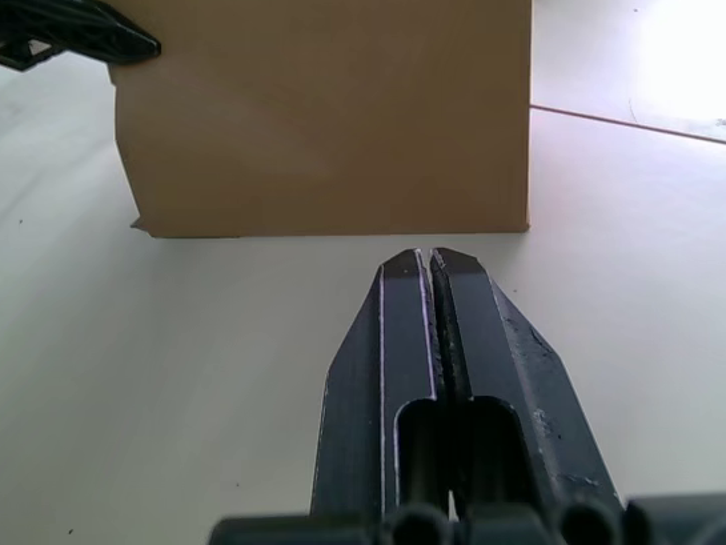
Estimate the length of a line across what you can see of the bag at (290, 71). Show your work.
True size ~ 19.0 cm
Edges: (112, 71), (529, 71)
Size in the image = 529 - 112 = 417 px
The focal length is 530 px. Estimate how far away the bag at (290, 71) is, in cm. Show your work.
Distance from the camera = focal length * true size / size in the image = 530 * 19.0 / 417 = 24.1 cm
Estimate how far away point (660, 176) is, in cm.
26.4
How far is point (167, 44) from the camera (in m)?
0.235
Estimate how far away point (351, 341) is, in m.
0.071
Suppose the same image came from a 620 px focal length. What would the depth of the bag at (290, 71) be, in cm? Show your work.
Distance from the camera = focal length * true size / size in the image = 620 * 19.0 / 417 = 28.2 cm
